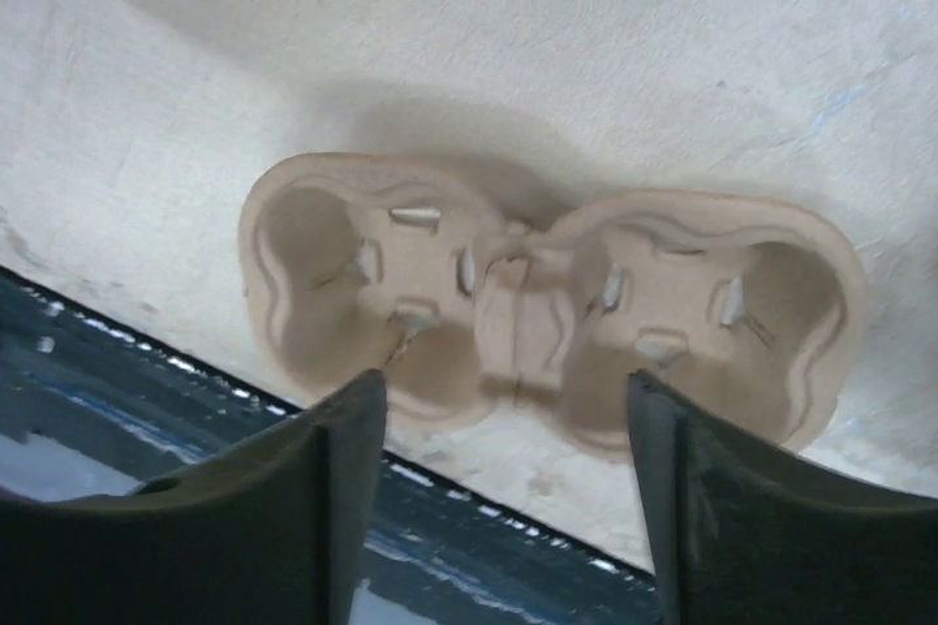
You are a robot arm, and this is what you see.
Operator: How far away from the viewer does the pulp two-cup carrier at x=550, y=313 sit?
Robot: 182 millimetres
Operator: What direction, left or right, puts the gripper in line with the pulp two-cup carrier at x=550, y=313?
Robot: right
